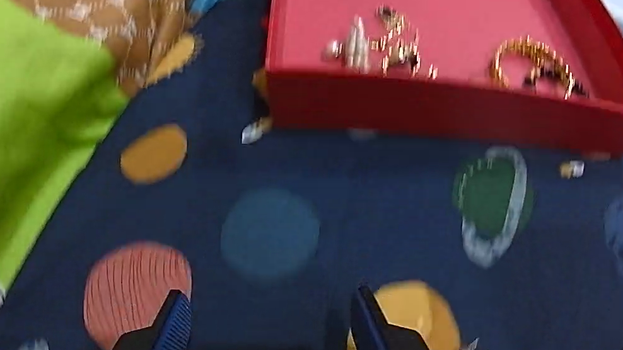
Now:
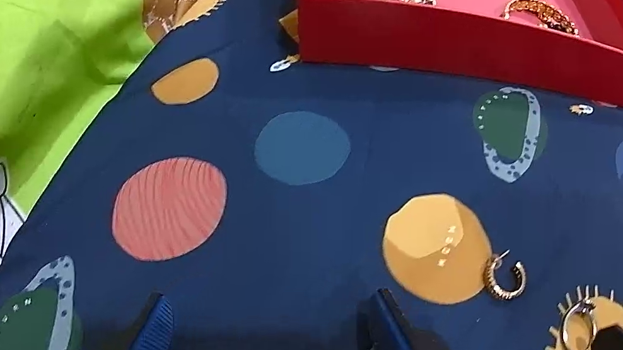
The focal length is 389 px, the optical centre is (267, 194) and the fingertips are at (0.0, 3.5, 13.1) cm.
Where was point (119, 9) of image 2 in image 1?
[86, 71]
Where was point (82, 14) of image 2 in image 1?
[47, 85]
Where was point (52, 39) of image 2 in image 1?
[15, 116]
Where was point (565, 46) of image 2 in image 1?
[557, 109]
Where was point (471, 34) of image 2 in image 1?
[455, 101]
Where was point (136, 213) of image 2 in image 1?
[105, 301]
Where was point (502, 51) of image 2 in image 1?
[487, 115]
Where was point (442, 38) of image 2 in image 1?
[423, 106]
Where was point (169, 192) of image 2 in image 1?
[136, 280]
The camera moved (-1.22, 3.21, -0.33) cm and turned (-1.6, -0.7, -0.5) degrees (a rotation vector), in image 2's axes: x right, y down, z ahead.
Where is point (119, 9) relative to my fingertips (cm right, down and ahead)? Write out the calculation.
Match in image 1: (86, 71)
Lens distortion: too large to triangulate
Depth ≈ 19.3 cm
Right of the camera ≈ -8.5 cm
Down from the camera ≈ -10.7 cm
Offset = (right, down, depth) − fingertips = (-8.5, -10.7, 19.3) − (0.0, 3.5, 13.1) = (-8.5, -14.2, 6.2) cm
Is that point where the fingertips would close? no
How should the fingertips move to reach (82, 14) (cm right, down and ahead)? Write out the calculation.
Match in image 1: (47, 85)
Lens distortion: too large to triangulate
Depth ≈ 17.1 cm
Right of the camera ≈ -9.7 cm
Down from the camera ≈ -9.4 cm
Offset = (right, down, depth) − fingertips = (-9.7, -9.4, 17.1) − (0.0, 3.5, 13.1) = (-9.7, -12.9, 4.0) cm
Is that point where the fingertips would close? no
